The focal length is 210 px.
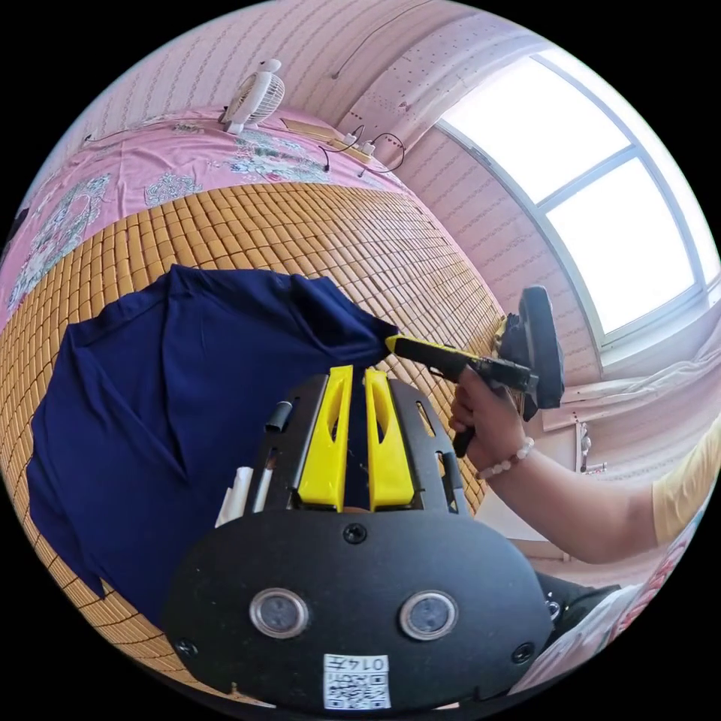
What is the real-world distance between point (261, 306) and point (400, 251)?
0.419 m

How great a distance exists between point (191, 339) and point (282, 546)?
0.854ft

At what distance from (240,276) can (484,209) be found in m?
1.531

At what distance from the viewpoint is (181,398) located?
0.182m

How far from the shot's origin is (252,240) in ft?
0.981

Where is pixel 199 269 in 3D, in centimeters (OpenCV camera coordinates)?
(-22.4, -13.1, 21.7)

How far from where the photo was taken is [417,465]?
0.069m

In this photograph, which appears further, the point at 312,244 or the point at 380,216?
the point at 380,216

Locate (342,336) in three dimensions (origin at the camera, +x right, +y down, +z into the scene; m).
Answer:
(-0.029, -0.041, 0.285)

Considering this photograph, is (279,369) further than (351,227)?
No

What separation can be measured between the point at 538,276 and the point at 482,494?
4.547 ft

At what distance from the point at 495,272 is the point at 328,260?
4.479ft

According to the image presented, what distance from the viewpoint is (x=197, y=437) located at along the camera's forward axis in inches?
7.19

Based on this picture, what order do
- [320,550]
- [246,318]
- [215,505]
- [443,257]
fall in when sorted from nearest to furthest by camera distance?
[320,550]
[215,505]
[246,318]
[443,257]

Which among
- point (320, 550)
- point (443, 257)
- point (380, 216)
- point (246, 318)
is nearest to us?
point (320, 550)

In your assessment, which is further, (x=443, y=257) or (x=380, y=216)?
(x=443, y=257)

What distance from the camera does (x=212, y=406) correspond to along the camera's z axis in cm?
20.2

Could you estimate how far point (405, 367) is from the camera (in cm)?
37.8

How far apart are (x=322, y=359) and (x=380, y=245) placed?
36.4cm

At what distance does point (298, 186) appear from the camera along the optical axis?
41.1cm

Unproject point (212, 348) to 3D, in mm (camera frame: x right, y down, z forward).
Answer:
(-183, -22, 216)

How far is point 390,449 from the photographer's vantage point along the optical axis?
0.076 m

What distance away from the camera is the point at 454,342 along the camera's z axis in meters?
0.495
